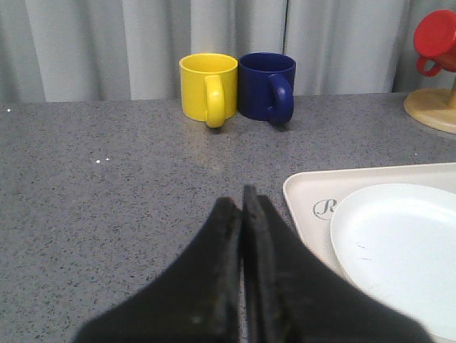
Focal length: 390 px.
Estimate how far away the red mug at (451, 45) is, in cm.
52.4
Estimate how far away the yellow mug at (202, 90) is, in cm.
59.9
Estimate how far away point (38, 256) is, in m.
0.36
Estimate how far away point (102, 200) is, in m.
0.43
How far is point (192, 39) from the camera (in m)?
0.63
